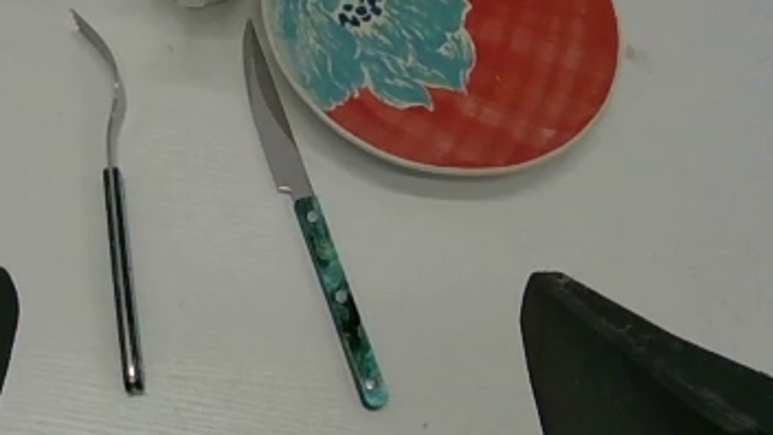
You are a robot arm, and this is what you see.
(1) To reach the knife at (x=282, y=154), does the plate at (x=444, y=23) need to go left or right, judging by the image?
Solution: Left.
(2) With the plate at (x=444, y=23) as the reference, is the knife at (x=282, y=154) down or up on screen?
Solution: Down.
